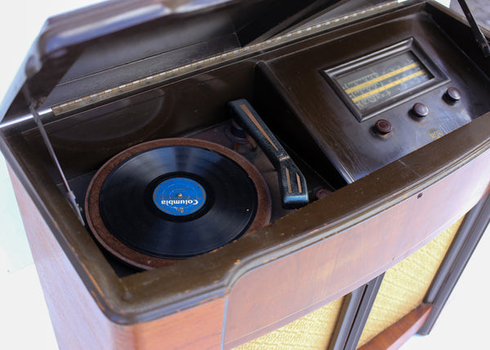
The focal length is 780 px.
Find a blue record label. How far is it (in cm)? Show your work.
Position in the image: (179, 196)
Endpoints: (153, 196), (205, 196)
Apparent span = 205 − 153 = 52 px
Actual span ≈ 8.2 cm
Depth = focal length × actual span ÷ apparent span = 780 × 8.2 ÷ 52 = 123.0 cm
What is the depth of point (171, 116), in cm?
130.9
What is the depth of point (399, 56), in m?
1.449
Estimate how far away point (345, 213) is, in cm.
104.8
